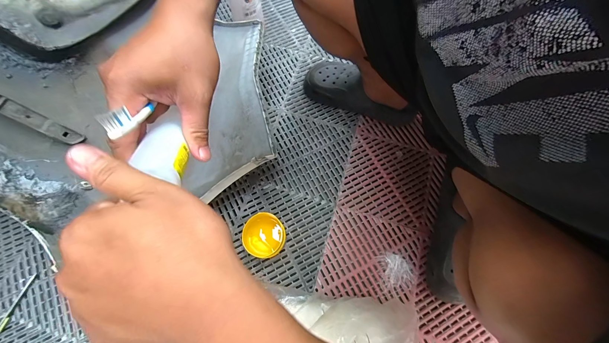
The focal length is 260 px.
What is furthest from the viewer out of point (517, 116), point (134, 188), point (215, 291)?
point (517, 116)

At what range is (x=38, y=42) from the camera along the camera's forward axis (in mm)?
522

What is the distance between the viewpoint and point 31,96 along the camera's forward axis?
569 millimetres

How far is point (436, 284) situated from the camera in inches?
19.33

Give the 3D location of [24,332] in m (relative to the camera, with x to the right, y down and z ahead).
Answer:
(-0.542, 0.311, 0.498)

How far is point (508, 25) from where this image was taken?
195mm

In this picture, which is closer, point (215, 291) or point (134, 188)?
point (215, 291)

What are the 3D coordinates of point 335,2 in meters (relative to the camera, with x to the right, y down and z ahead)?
(0.040, -0.218, 0.333)

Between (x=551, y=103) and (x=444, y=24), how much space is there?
0.397 feet

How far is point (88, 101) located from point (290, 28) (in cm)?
55.9

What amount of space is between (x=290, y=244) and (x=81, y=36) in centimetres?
64.8

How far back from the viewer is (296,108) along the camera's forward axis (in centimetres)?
67.5

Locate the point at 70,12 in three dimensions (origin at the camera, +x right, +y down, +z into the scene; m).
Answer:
(-0.495, -0.336, 0.544)

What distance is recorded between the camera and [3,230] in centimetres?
56.6

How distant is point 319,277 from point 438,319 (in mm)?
250

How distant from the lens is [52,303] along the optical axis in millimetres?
512

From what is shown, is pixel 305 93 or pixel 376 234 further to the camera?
pixel 305 93

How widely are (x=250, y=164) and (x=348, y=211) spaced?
0.252 metres

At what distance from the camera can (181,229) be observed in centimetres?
15.2

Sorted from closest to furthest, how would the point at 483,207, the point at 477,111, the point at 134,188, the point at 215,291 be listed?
the point at 215,291 → the point at 134,188 → the point at 477,111 → the point at 483,207

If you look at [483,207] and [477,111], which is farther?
[483,207]

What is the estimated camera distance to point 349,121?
664mm

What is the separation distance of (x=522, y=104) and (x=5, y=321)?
881mm
